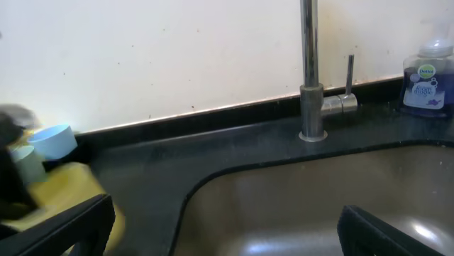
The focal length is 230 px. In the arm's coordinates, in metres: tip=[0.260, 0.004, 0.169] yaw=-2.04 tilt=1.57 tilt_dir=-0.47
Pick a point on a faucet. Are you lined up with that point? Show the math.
Faucet: pixel (308, 71)
Going straight down, the gripper lands: below the image
Offset right in the image ≈ 0.115 m
Offset up in the image ≈ 0.299 m
Image right, in the arm's axes = (cos(yaw), sin(yaw)) = (cos(-2.04), sin(-2.04)) = (-0.452, -0.892)
Image up, in the arm's axes = (-sin(yaw), cos(yaw)) = (0.892, -0.452)
Move = offset right × image right + offset up × image up = 0.115 × (-0.452, -0.892) + 0.299 × (0.892, -0.452) = (0.215, -0.238) m
Target = tip + move = (0.260, 0.004) + (0.215, -0.238) = (0.475, -0.234) m
Distance to move = √(0.215² + (-0.238)²) = 0.321 m
Lined up (within 0.02 m)? 0.321 ≥ 0.02, so no
